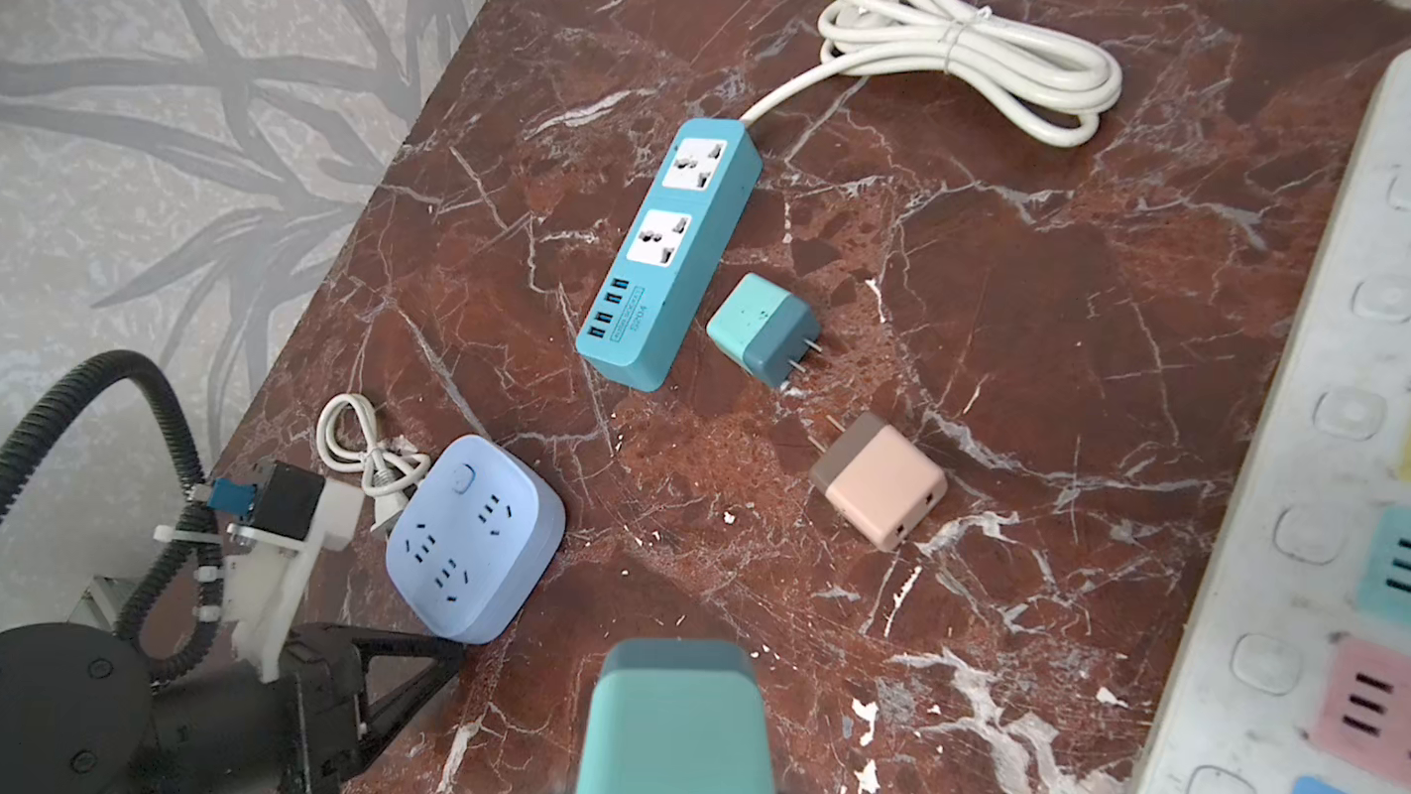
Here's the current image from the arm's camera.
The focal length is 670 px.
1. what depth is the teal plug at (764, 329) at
It's about 34.6cm away.
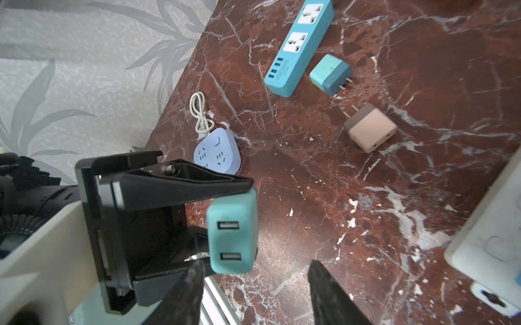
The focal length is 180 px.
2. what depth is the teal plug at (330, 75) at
It's about 27.2cm away.
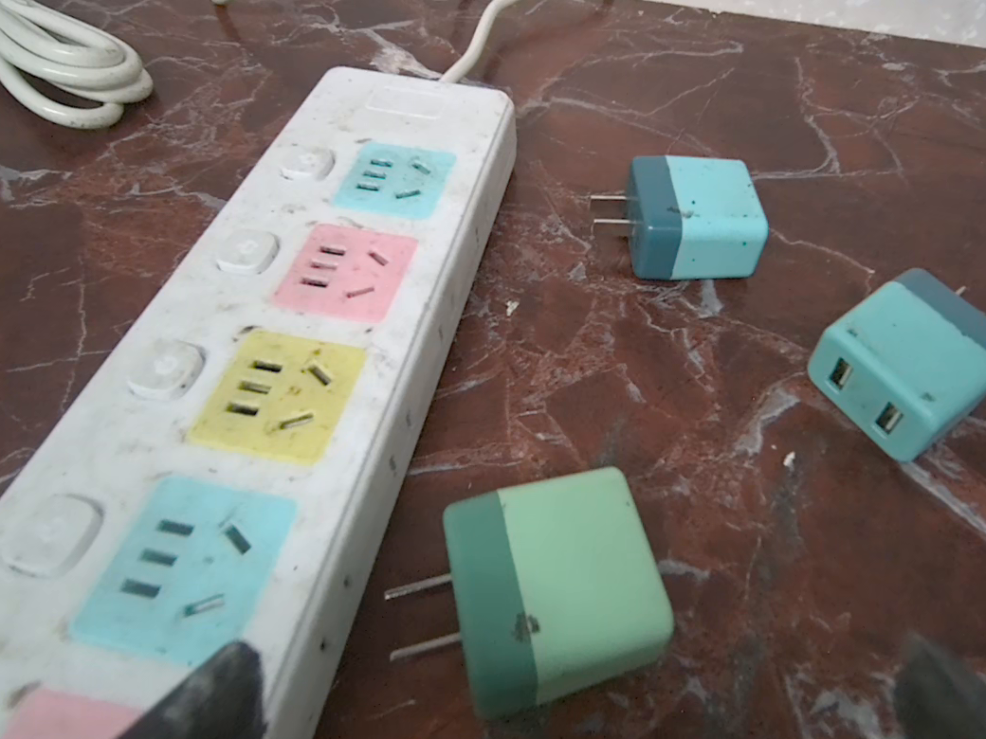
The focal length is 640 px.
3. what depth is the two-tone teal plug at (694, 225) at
It's about 22.1cm away.
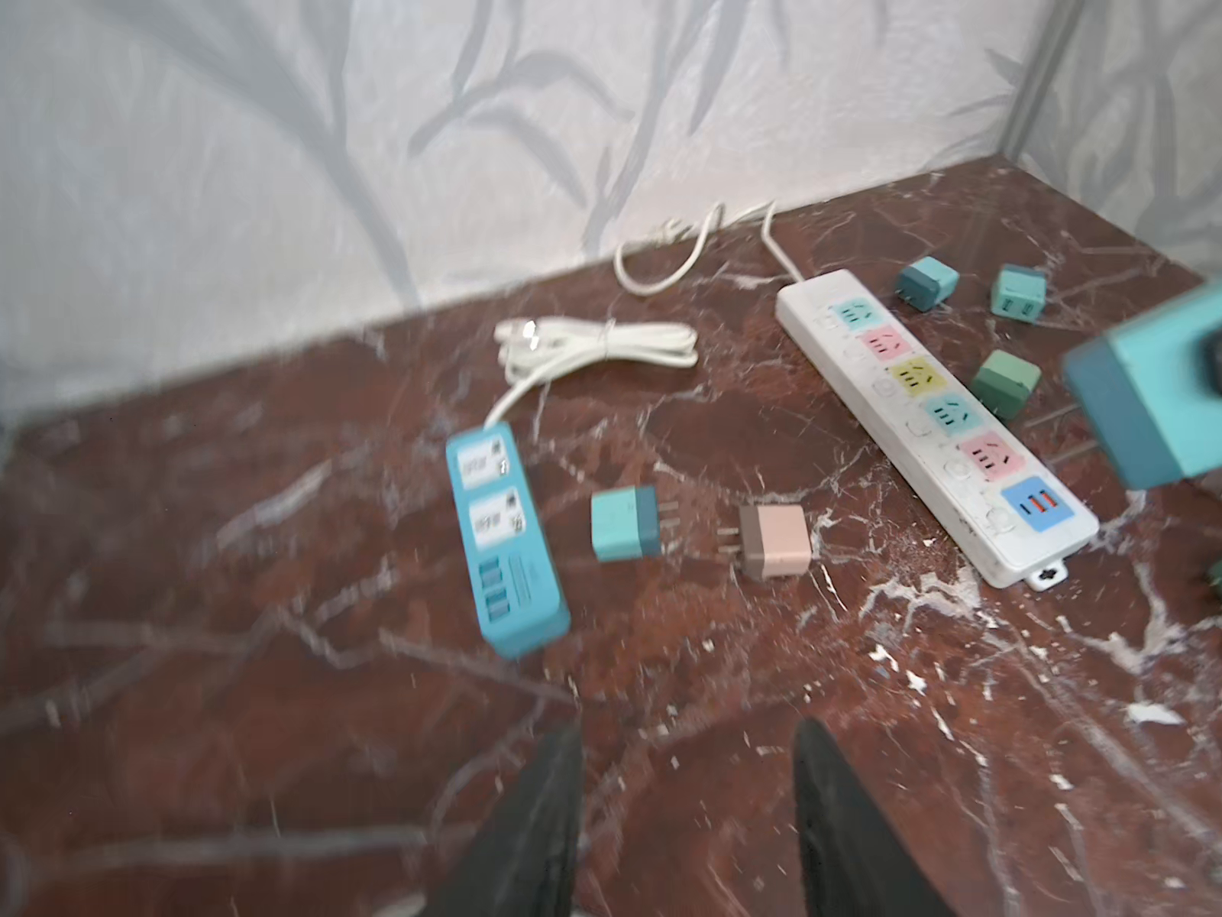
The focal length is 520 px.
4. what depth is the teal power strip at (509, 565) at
It's about 33.1cm away.
